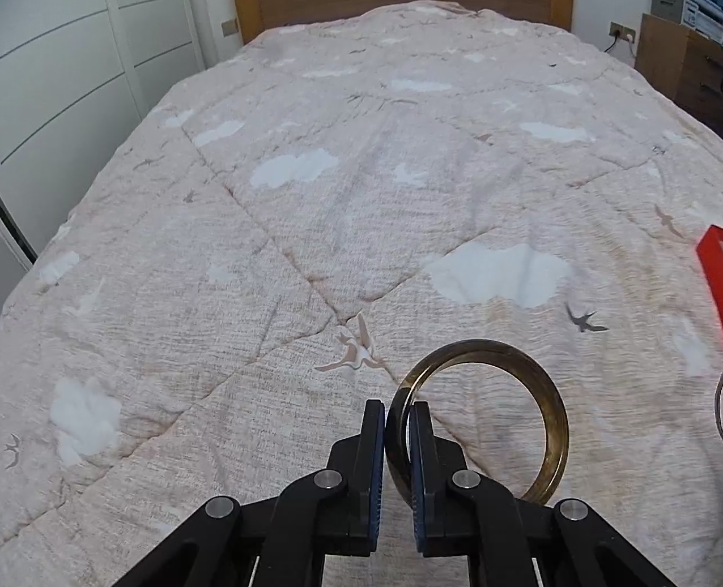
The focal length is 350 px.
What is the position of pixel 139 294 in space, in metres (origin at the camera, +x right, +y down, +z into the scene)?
(-0.205, -0.003, 0.274)

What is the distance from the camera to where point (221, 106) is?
24.65 inches

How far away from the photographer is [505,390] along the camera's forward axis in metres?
0.184

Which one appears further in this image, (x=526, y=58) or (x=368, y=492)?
(x=526, y=58)

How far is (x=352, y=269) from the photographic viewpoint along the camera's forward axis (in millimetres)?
261

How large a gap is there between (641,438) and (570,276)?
13.2 centimetres

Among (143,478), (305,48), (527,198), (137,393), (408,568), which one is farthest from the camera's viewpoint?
(305,48)

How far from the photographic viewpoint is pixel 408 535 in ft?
0.485

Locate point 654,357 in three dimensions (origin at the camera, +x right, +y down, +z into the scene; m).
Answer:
(0.205, 0.041, 0.178)

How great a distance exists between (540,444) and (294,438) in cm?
14.0

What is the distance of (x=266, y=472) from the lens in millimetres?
175

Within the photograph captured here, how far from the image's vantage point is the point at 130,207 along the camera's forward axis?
1.332 ft

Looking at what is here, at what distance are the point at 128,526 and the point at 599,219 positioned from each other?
46.4 centimetres

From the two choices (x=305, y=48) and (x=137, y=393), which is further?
(x=305, y=48)

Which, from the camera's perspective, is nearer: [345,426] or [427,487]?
[427,487]

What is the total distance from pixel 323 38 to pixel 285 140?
2.776ft

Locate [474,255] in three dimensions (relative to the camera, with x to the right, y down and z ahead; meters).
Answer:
(0.086, -0.030, 0.256)

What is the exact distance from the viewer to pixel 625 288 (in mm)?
219

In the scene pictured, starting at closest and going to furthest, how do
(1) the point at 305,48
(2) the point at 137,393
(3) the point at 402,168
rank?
(2) the point at 137,393, (3) the point at 402,168, (1) the point at 305,48

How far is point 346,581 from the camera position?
0.444 feet

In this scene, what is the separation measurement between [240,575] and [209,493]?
15.1 cm

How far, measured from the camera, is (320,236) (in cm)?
29.1

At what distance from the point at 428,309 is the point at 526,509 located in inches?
6.82
